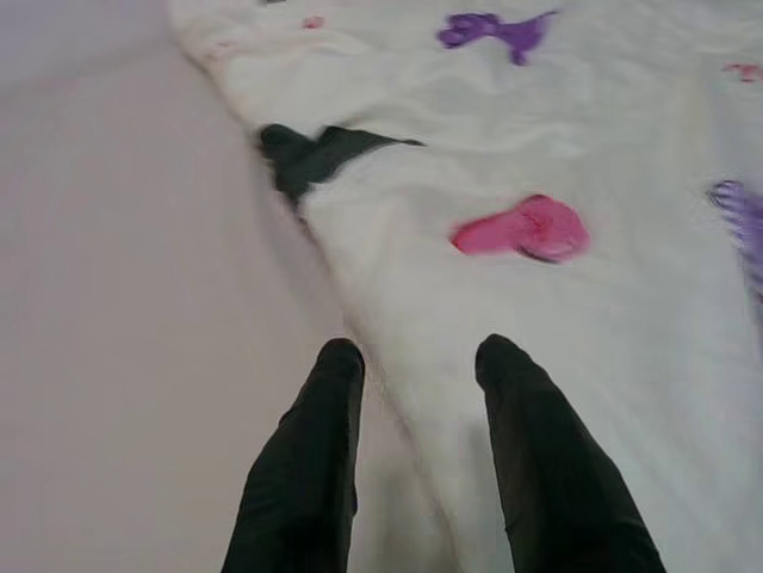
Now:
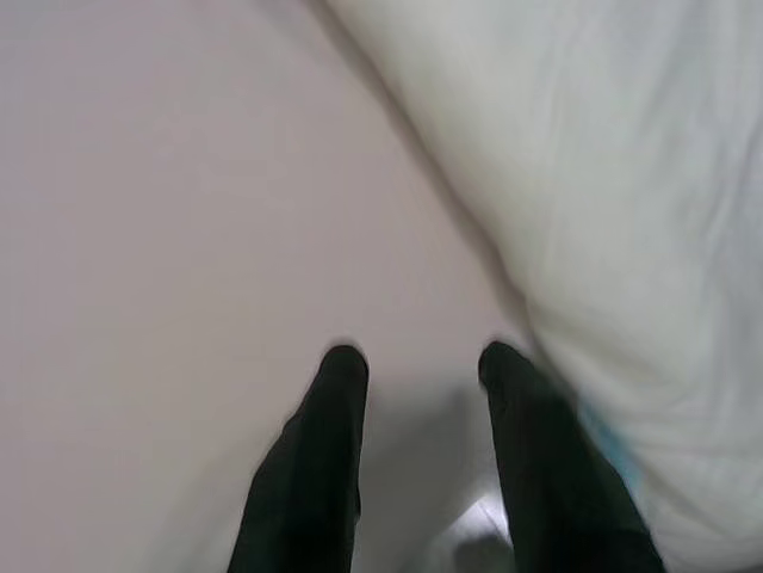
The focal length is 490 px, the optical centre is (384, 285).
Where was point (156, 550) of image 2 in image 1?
out of view
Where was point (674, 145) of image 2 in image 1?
hidden
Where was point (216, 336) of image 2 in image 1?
out of view
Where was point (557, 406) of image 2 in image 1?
on the gripper
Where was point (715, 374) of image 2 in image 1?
out of view
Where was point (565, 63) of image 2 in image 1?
hidden
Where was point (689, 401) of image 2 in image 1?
out of view
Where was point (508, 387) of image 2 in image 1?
on the gripper
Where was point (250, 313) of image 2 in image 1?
out of view
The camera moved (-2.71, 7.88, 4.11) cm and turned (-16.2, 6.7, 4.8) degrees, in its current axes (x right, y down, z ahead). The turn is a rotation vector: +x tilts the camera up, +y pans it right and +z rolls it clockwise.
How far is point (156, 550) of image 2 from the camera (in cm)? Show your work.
In image 1: out of view, so can't triangulate
Estimated depth ~ 19.9 cm
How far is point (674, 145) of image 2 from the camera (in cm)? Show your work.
In image 1: hidden, so can't triangulate
Estimated depth ~ 17.0 cm
